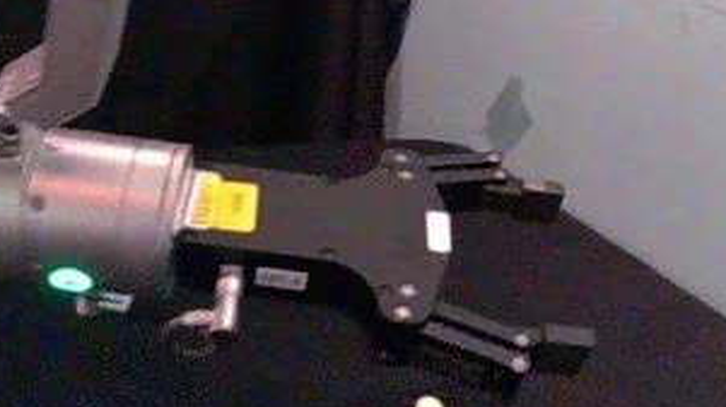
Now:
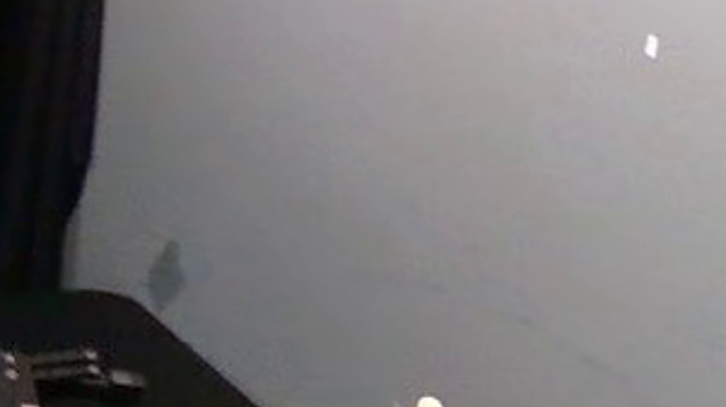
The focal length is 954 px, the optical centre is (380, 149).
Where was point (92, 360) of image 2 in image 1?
[496, 164]
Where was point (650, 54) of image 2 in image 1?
out of view
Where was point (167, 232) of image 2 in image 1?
[507, 69]
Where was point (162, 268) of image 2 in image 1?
[502, 111]
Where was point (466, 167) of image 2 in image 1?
out of view
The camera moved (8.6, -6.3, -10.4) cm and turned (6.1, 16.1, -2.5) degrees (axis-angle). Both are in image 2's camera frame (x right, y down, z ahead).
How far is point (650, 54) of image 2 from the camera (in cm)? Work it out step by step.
In image 1: out of view, so can't triangulate
Depth by eye ≈ 51.8 cm
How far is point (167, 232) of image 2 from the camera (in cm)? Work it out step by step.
In image 1: (507, 69)
Lens distortion: small
Without the rotation = (507, 69) rotated by (-6.1, -16.1, 2.5) degrees = (238, 171)
Disparity in x = 238 − 167 = 71 px
Pixels from centre = 238 − 380 = -142 px
Depth = (focal length × move right − pixels from centre × move ahead) ÷ disparity = (954 × 8.6 − (-142) × (-10.4)) ÷ 71 = (8204.4 − 1476.8) ÷ 71 = 6727.6 ÷ 71 = 94.8 cm
